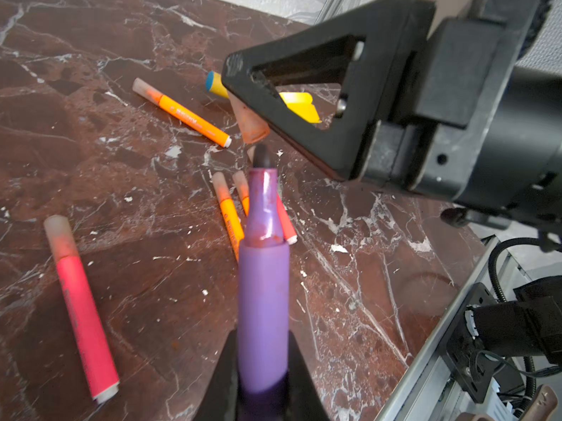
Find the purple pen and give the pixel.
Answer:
(262, 292)

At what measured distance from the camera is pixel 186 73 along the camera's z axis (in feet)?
1.15

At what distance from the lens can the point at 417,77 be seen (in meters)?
0.08

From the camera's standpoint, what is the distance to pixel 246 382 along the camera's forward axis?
0.07m

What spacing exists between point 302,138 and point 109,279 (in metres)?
0.19

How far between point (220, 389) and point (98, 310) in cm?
17.1

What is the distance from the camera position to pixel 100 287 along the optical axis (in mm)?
184

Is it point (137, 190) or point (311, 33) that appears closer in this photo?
point (311, 33)

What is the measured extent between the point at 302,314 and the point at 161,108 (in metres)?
0.29

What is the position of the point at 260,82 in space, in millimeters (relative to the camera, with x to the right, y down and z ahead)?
(-11, -59, 117)

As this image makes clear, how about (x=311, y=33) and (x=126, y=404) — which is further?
(x=126, y=404)

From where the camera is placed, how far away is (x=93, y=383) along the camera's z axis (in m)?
0.15

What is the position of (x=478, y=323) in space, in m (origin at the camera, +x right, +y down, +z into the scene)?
(0.279, 0.151, 0.365)

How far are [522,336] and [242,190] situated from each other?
1.275 ft

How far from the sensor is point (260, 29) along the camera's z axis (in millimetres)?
538

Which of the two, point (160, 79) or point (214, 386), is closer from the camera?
point (214, 386)

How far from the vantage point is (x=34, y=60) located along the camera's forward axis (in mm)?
242

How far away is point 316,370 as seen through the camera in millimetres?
76
